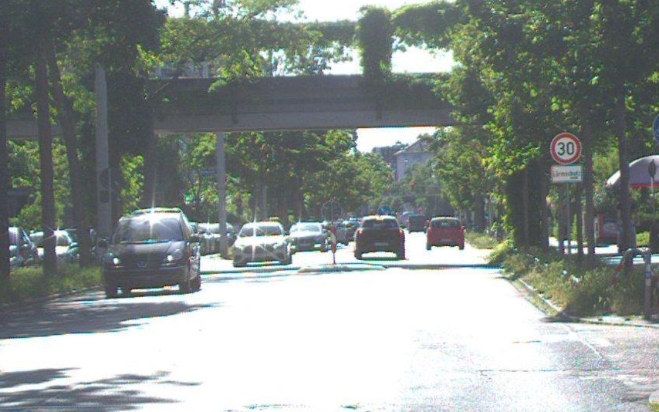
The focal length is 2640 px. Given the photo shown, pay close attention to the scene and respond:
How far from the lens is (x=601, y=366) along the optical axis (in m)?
25.0

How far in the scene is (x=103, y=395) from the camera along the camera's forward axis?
2214 centimetres

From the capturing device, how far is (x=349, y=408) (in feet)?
67.0

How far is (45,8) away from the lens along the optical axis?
4990cm

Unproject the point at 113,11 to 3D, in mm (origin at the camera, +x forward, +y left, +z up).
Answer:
(56414, 4577, 4100)

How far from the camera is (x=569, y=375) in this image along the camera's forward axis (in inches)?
946

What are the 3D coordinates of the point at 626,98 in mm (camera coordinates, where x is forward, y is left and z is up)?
(45613, -5151, 1850)

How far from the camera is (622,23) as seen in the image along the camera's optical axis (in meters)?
40.9

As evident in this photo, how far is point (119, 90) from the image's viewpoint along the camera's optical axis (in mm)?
71016

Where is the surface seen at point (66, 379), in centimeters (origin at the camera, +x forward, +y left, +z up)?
(2466, 243, -161)

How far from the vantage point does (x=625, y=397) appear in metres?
21.0

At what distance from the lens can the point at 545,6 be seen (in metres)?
47.3
